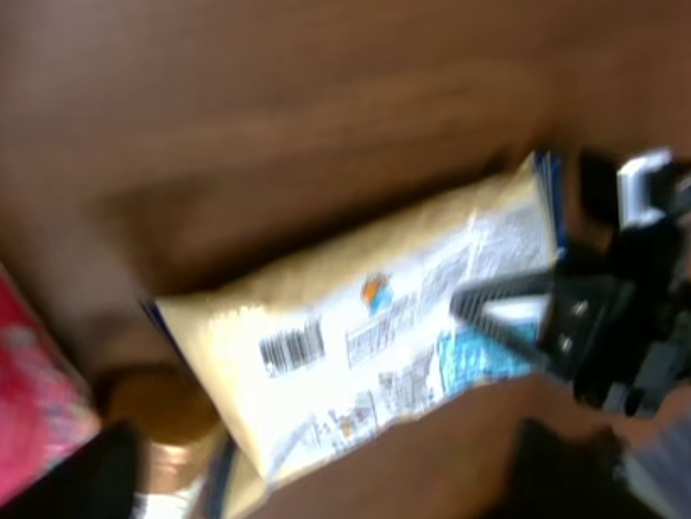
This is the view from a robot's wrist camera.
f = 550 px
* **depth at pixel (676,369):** 11.0 inches
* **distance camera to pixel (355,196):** 11.0 inches
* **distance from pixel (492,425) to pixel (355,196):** 9.6 inches
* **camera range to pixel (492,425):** 17.0 inches
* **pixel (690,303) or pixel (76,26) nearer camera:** pixel (76,26)
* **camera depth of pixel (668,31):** 14.6 inches
